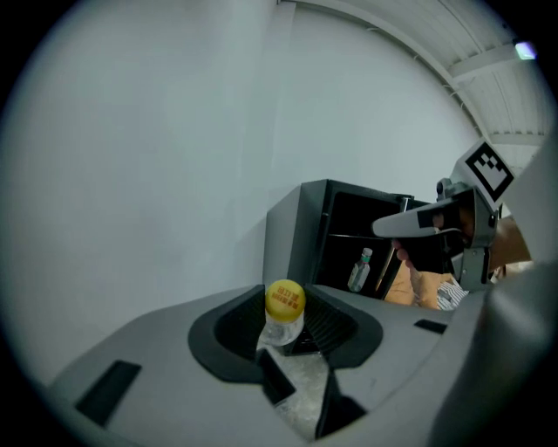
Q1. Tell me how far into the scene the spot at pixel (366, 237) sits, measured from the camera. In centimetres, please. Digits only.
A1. 43.7

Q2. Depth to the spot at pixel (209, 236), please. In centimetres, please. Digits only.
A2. 38.9

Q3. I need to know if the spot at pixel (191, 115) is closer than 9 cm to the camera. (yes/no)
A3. no

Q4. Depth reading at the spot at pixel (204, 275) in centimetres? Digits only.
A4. 37.0

